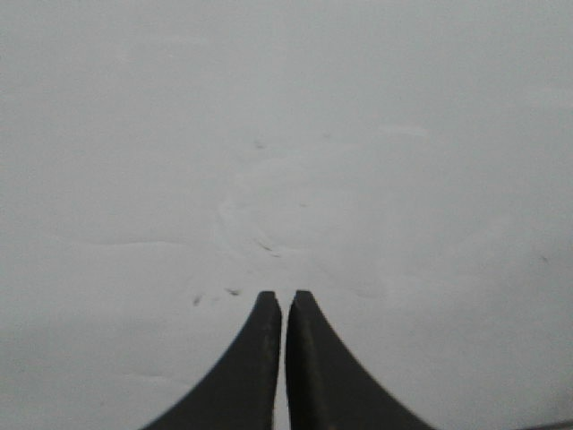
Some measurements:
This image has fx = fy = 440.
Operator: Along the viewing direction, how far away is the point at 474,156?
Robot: roughly 222 mm
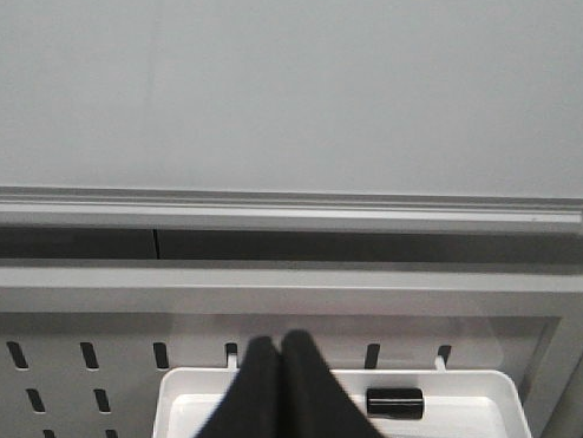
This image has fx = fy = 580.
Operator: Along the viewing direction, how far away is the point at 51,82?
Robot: roughly 221 mm
